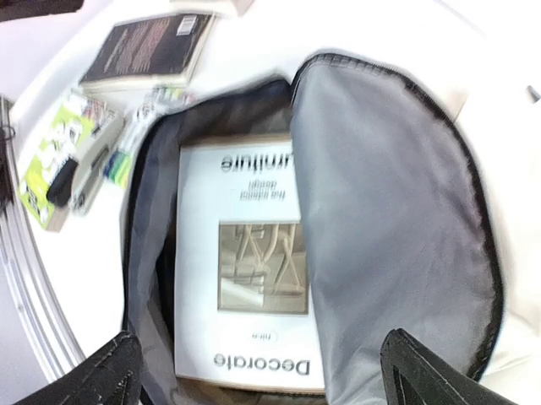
- deeper object, the surface at (28,168) vs the surface at (157,151): The surface at (28,168).
- the surface at (289,41) camera range: 33.6 cm.
- depth to the surface at (159,343): 20.9 cm.
- the surface at (14,186) depth (from camera): 38.9 cm.
- the surface at (137,335) distance from lens: 18.3 cm.
- depth at the surface at (365,13): 32.7 cm.
- Euclidean the surface at (28,168)–the surface at (365,13): 56.2 cm.
